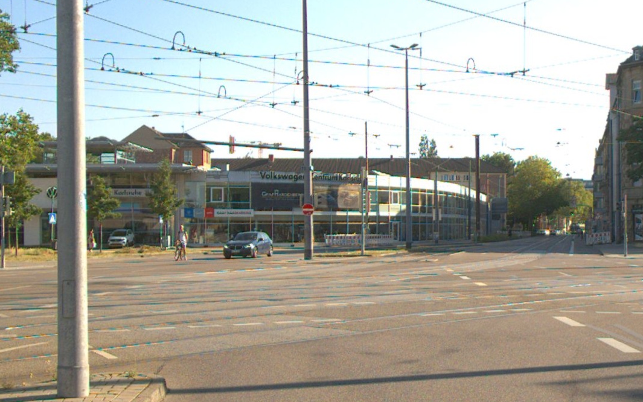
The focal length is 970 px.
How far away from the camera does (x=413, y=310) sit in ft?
60.7

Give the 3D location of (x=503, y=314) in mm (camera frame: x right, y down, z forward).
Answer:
(3267, 1942, 17229)

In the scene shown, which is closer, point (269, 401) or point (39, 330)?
point (269, 401)

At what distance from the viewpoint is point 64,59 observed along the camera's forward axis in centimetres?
847

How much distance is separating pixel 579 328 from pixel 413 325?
266 cm

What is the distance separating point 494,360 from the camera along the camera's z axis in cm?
1180

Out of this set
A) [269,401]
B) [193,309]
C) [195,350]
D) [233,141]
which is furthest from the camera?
[233,141]

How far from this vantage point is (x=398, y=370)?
11.0 metres

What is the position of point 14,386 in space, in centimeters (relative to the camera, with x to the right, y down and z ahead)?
(-273, 159, 899)

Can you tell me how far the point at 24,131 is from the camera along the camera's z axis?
2908 inches

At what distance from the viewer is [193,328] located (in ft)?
51.2

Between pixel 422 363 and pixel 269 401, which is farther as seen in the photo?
pixel 422 363

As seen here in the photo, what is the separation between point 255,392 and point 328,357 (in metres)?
2.61

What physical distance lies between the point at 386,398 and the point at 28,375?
4047 millimetres

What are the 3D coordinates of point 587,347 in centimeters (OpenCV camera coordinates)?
(363, 192, 1302)

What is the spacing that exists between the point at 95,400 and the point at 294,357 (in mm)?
3942

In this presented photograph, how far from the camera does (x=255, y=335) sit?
14.3 m

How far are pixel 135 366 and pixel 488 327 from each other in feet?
20.0

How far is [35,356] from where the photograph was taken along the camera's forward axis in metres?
12.4

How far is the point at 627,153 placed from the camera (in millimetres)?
76138

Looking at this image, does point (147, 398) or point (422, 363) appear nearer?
point (147, 398)

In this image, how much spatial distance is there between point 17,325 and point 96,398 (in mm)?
8787

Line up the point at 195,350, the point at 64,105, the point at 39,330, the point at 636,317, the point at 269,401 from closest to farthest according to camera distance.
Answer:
the point at 64,105, the point at 269,401, the point at 195,350, the point at 39,330, the point at 636,317
